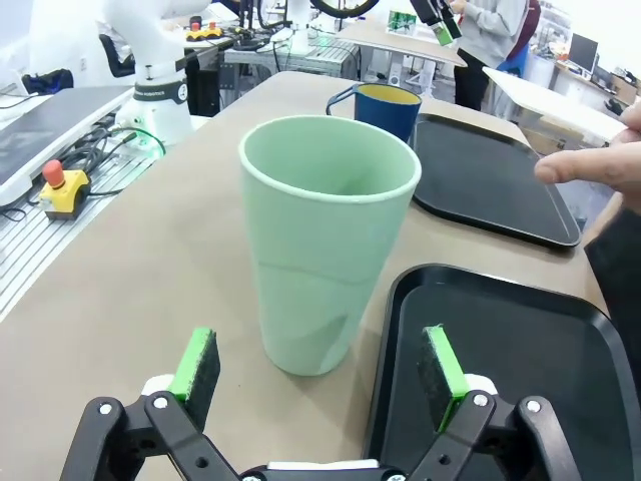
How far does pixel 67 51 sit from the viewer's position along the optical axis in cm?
206.9

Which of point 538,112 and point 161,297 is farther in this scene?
point 538,112

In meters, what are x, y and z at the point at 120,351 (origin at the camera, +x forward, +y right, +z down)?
(0.244, -0.156, 0.079)

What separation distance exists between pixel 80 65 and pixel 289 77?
2.666 m

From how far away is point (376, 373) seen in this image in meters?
0.247

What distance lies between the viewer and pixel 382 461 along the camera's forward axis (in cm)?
20.4

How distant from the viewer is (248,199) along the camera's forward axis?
0.160 m

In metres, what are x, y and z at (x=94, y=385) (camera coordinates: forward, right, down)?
(0.218, -0.168, 0.101)

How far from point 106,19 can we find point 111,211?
46.7 cm

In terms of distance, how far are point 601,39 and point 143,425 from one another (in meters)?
5.187

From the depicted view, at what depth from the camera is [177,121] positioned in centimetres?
74.2

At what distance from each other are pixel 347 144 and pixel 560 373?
10.55 inches

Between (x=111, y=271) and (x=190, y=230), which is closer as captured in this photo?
(x=111, y=271)

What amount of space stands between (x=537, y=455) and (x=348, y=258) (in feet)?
0.365

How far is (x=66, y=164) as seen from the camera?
65.3 cm

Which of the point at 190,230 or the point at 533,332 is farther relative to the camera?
the point at 190,230

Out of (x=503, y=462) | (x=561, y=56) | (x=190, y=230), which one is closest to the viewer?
(x=503, y=462)

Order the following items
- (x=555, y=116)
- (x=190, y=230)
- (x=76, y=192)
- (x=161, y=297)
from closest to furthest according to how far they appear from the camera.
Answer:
1. (x=161, y=297)
2. (x=190, y=230)
3. (x=76, y=192)
4. (x=555, y=116)

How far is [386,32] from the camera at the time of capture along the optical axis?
175.4 centimetres

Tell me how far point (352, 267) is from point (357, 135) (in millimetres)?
82

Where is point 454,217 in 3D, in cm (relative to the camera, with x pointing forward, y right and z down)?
(41.0, 15.7, -3.6)

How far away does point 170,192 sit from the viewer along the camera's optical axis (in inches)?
15.85

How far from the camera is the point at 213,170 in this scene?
17.58 inches
